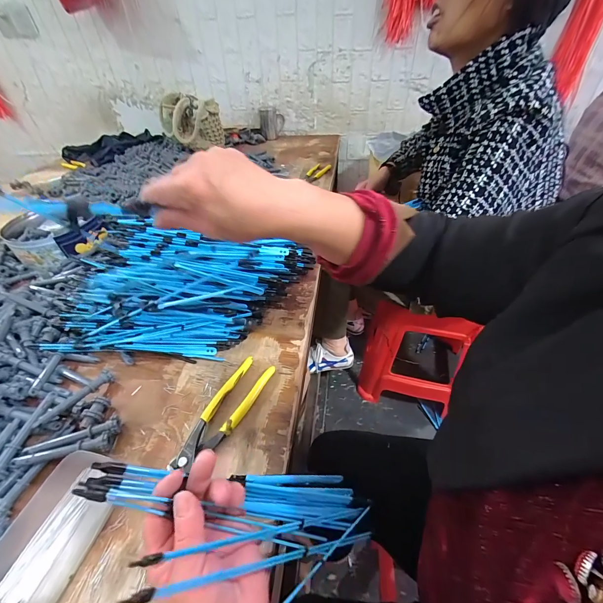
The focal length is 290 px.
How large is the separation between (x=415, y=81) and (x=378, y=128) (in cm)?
21.1

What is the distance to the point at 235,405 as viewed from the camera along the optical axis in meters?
0.380

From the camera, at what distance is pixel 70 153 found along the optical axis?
1.387 m

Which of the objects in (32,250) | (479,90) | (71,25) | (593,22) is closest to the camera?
(479,90)

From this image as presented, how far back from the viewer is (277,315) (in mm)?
499

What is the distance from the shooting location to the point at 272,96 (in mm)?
1420

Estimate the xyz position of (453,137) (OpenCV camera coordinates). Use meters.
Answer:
(0.302, -0.325, 0.575)

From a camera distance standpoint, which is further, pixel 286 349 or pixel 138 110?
pixel 138 110

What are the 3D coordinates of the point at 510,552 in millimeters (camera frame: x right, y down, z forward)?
(124, 149, 172)

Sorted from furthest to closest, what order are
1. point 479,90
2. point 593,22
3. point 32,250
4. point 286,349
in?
point 593,22 > point 32,250 > point 479,90 > point 286,349

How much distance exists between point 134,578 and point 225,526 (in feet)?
0.374

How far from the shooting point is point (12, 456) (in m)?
0.320

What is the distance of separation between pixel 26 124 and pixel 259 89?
5.270 ft

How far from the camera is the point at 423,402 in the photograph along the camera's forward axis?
1193mm

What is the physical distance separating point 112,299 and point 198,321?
0.464 feet

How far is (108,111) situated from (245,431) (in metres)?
2.101

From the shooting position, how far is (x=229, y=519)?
0.241 meters

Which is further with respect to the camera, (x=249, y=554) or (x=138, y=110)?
(x=138, y=110)

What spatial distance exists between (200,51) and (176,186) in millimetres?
1750

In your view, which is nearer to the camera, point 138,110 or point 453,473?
point 453,473

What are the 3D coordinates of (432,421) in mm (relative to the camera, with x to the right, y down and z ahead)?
(520, 476, 1150)

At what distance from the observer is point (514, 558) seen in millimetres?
169

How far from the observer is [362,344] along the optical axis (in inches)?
54.39
